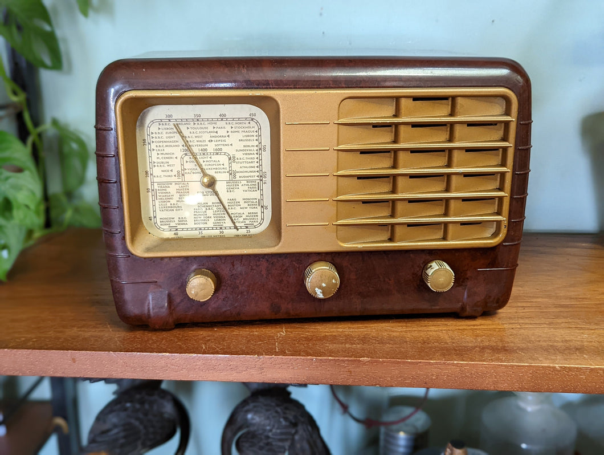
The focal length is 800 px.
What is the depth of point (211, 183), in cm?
61.2
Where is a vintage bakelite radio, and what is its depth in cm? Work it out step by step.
Location: (310, 187)
Opposite edges: (101, 193), (527, 178)
Apparent size = √((527 - 101)² + (193 - 178)²) = 426 px
Physical size ≈ 32.5 cm
Distance = focal length × physical size / apparent size = 800 × 32.5 / 426 = 61.0 cm
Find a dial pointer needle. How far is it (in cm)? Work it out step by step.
Location: (205, 176)
Opposite edges: (174, 123), (237, 230)
Apparent size = √((237 - 174)² + (230 - 123)²) = 124 px
Physical size ≈ 9.4 cm
Distance = focal length × physical size / apparent size = 800 × 9.4 / 124 = 60.6 cm
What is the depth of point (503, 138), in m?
0.613
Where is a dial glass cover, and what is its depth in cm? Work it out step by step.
Location: (204, 170)
Opposite edges: (153, 106), (254, 233)
Apparent size = √((254 - 153)² + (233 - 106)²) = 162 px
Physical size ≈ 12.3 cm
Distance = focal length × physical size / apparent size = 800 × 12.3 / 162 = 60.7 cm
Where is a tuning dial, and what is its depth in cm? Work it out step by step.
Location: (321, 279)
Opposite edges: (316, 261), (326, 297)
Apparent size = √((326 - 316)² + (297 - 261)²) = 37 px
Physical size ≈ 2.9 cm
Distance = focal length × physical size / apparent size = 800 × 2.9 / 37 = 62.7 cm
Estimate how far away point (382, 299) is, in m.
0.640
